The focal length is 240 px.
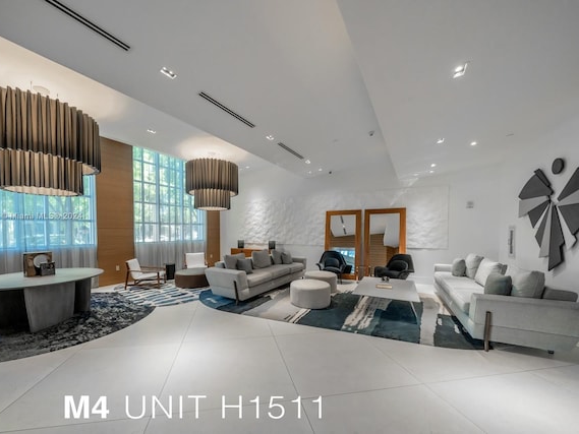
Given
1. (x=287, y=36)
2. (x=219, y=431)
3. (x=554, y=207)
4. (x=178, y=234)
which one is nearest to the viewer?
(x=219, y=431)

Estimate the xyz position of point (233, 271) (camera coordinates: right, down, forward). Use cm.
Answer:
(-108, 104, 450)

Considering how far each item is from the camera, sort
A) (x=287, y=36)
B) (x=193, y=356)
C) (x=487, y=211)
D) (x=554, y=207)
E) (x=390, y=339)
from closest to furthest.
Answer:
(x=287, y=36) < (x=193, y=356) < (x=390, y=339) < (x=554, y=207) < (x=487, y=211)

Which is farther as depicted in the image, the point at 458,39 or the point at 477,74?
the point at 477,74

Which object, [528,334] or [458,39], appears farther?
[528,334]

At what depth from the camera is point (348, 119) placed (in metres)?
3.90

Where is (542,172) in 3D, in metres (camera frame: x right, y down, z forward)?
(4.03, -0.72, 4.06)

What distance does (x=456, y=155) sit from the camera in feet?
15.9

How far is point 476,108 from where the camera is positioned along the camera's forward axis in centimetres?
294

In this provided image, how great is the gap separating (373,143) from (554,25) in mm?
3596

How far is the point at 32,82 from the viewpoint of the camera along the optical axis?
2.98 m

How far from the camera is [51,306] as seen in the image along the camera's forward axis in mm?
3293

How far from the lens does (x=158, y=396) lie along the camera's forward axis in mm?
1958

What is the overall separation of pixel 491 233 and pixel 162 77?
23.6ft

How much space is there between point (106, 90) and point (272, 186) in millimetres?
5573

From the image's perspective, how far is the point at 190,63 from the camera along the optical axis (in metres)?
2.27

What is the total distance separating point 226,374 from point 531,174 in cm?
569

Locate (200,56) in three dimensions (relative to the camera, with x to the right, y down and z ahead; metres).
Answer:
(-0.83, -1.49, 2.18)

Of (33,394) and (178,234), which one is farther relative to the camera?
(178,234)

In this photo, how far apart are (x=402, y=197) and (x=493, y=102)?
413 centimetres

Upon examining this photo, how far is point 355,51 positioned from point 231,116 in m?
1.94

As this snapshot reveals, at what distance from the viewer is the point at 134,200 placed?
21.1 feet

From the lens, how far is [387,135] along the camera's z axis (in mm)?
3727
